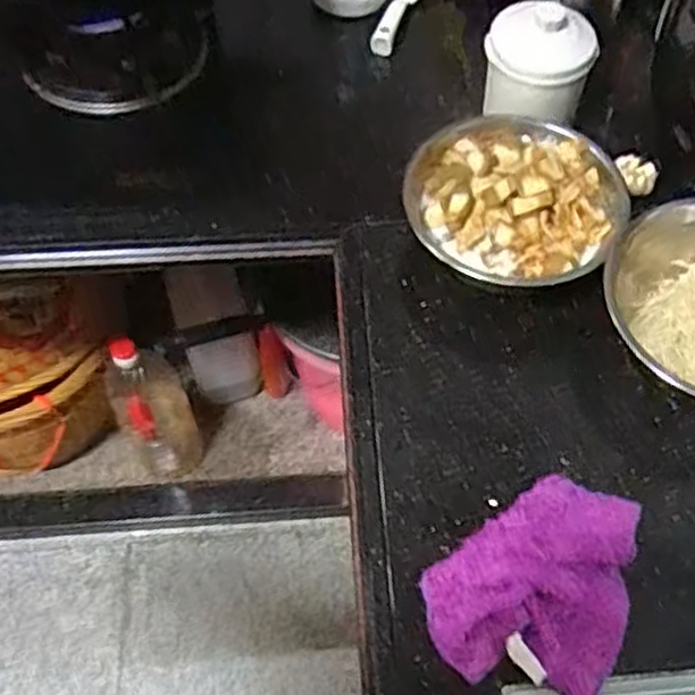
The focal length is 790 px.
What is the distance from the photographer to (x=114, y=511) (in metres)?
1.411

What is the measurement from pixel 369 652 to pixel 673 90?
2.026 feet

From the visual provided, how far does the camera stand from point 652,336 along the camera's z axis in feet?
2.371

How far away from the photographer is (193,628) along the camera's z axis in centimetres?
132.7

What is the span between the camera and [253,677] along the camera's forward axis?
1.261 metres

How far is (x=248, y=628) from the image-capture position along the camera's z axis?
1.327 m

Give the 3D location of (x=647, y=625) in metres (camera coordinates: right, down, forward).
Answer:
(0.242, 0.224, 0.595)

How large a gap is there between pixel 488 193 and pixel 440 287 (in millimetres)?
102

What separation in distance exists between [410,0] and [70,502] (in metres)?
0.978

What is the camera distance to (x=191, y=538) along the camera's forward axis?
4.611 feet

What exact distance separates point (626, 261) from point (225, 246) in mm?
396

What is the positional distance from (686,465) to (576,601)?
0.178 m

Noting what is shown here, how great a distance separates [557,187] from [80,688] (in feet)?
3.560

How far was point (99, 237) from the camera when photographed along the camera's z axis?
0.846m

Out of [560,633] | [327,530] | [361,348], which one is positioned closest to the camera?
[560,633]

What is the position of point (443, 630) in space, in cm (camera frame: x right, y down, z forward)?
(7.5, 22.2, 58.8)

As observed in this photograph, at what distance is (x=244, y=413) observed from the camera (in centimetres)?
146.8

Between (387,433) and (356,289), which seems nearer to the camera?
(387,433)

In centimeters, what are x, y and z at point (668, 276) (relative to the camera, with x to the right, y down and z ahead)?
(31.7, -6.7, 77.2)

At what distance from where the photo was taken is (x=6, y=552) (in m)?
1.407

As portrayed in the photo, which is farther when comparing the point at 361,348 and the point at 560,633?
the point at 361,348

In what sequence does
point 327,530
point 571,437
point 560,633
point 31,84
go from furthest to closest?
point 327,530
point 31,84
point 571,437
point 560,633

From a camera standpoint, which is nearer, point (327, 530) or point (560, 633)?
point (560, 633)
